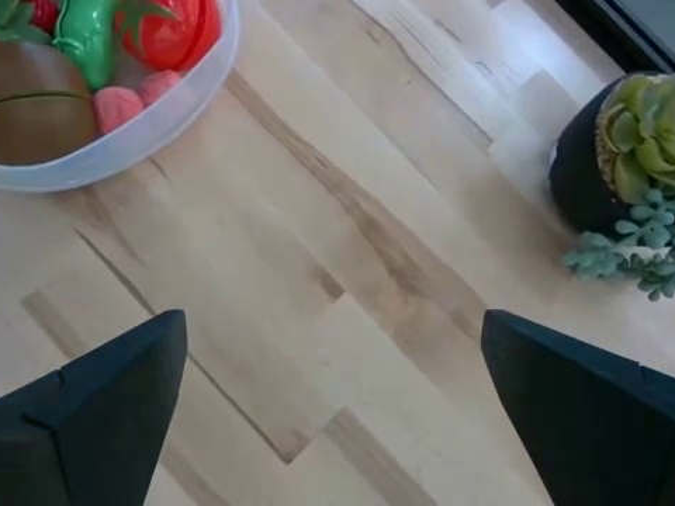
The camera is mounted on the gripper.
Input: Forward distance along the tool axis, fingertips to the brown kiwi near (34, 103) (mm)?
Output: The brown kiwi near (34, 103): 126 mm.
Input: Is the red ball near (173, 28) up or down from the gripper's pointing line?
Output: You'd move up.
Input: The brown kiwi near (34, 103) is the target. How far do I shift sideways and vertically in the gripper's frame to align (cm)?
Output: Go 13.6 cm left and 4.7 cm up.
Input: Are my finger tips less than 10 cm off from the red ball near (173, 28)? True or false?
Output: False
